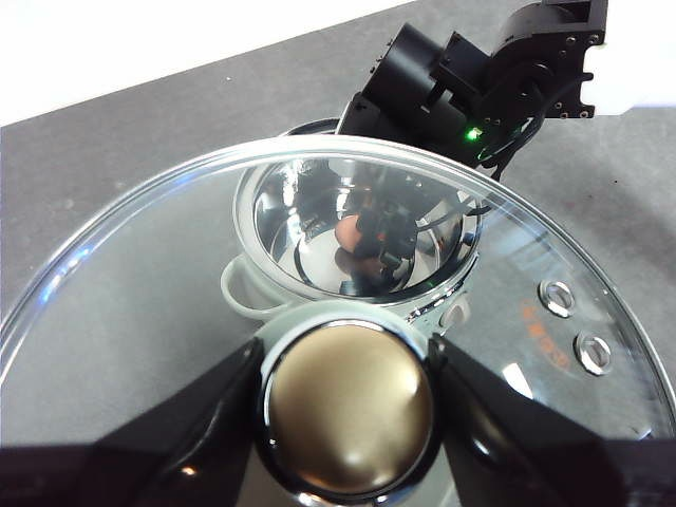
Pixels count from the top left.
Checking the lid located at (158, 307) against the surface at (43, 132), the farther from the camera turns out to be the surface at (43, 132).
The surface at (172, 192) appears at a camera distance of 7.0 inches.
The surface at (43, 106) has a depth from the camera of 28.0 inches.
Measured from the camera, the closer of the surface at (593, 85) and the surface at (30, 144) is the surface at (593, 85).
